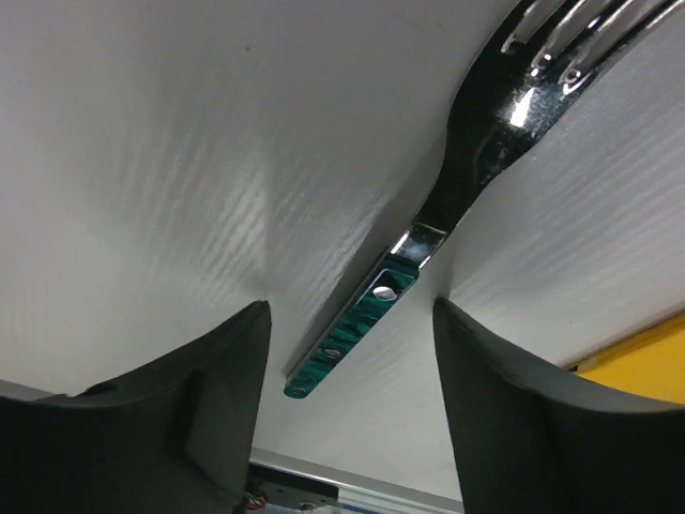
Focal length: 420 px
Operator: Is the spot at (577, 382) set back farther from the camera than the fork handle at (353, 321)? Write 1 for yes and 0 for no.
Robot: 0
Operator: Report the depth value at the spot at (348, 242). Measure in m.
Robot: 0.12 m
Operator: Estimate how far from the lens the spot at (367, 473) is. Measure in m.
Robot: 0.31 m
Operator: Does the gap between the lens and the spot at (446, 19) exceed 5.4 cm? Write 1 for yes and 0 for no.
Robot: 1
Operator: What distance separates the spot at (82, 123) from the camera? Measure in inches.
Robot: 4 in
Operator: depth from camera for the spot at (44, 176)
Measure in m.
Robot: 0.11 m
